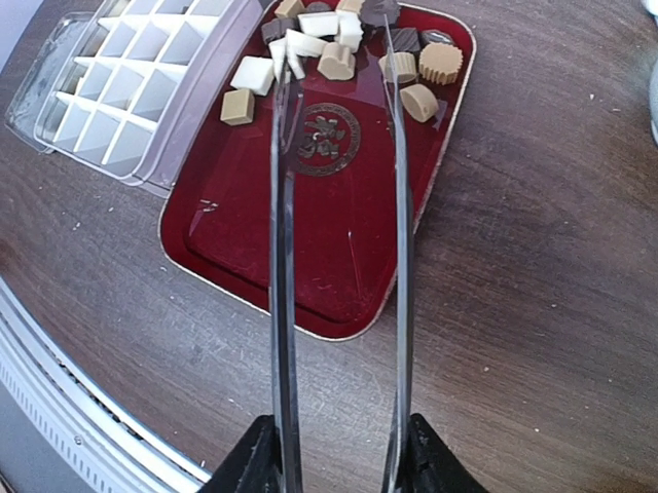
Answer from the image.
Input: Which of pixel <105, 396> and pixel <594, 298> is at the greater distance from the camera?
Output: pixel <105, 396>
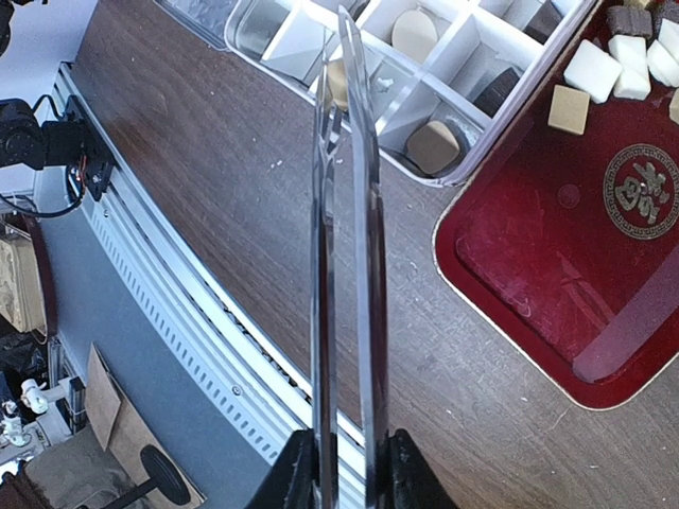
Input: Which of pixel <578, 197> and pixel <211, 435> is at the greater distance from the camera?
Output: pixel <211, 435>
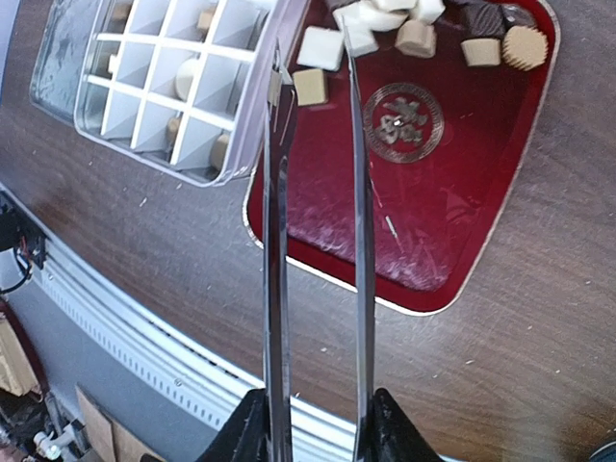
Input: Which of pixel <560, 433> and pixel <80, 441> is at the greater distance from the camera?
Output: pixel <80, 441>
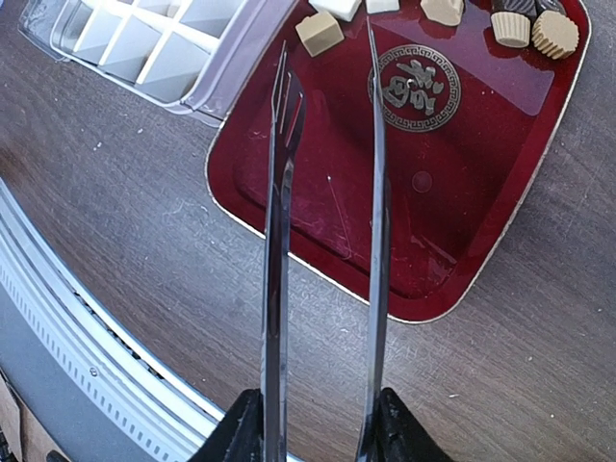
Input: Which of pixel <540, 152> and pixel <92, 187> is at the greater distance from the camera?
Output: pixel <92, 187>
